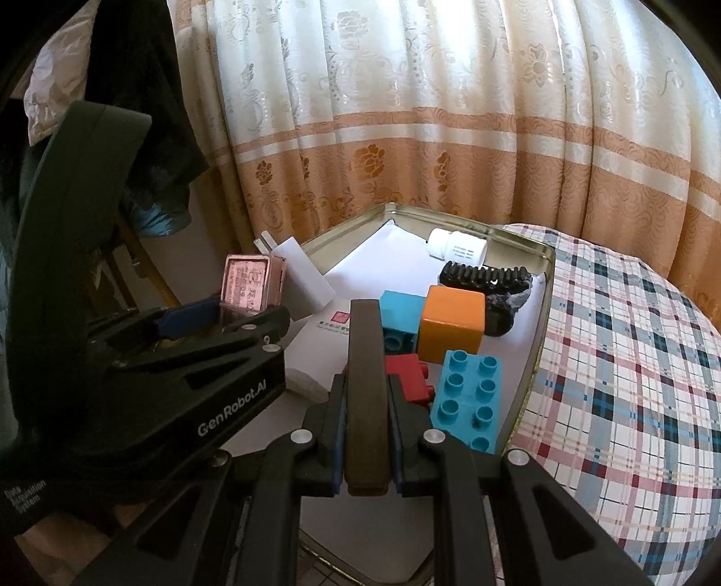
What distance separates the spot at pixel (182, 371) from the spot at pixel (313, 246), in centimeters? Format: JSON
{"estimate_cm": 18.6}

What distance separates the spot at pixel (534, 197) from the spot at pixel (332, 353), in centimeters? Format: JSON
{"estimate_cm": 43.9}

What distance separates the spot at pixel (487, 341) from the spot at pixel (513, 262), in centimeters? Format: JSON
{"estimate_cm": 10.8}

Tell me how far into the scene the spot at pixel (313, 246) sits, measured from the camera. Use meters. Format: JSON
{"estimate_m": 0.245}

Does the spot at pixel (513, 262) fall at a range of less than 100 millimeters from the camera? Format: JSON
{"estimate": false}

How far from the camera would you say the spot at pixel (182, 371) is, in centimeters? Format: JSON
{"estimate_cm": 7.1}

